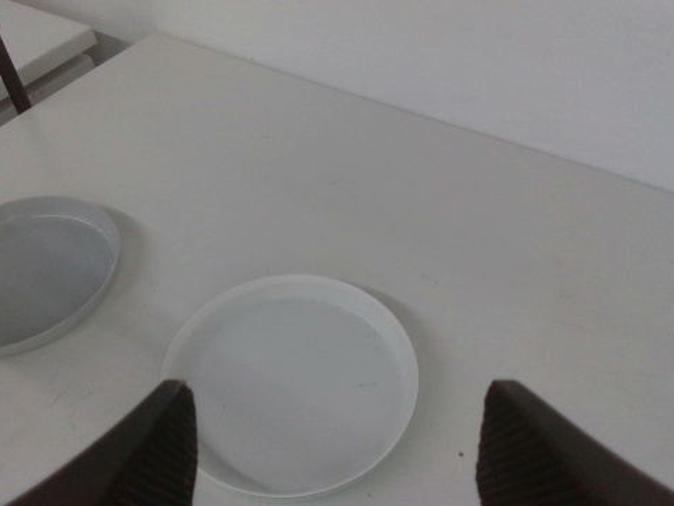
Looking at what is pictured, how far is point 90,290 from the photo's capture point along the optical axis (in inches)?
21.34

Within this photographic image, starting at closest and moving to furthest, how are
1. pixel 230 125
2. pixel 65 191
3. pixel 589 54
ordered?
pixel 589 54, pixel 65 191, pixel 230 125

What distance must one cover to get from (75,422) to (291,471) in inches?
6.55

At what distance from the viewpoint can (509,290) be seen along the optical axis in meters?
0.526

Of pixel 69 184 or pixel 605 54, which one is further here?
pixel 69 184

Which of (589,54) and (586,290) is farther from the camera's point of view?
(589,54)

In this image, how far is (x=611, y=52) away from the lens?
0.559m

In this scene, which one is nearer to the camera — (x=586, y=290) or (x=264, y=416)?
(x=264, y=416)

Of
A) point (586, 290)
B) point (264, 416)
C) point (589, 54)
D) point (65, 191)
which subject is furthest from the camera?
point (65, 191)

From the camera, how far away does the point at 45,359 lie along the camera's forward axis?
497 mm

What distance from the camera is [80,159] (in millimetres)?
672

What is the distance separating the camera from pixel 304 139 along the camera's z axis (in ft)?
2.196

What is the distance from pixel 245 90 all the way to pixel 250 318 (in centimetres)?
34.4

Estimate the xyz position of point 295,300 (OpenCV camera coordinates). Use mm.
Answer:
(-34, 39, 518)

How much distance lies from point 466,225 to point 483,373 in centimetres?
14.8

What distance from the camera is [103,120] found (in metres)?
0.722

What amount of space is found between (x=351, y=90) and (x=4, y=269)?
41.6 cm

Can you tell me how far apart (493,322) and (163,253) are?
0.953 ft

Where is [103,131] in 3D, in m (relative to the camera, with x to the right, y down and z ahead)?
(-0.265, -0.138, 0.708)

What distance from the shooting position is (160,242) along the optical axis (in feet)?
1.891

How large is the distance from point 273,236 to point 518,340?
8.88 inches

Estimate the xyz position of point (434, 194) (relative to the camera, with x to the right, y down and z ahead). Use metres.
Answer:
(0.091, -0.054, 0.599)

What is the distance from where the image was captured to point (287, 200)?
0.604m
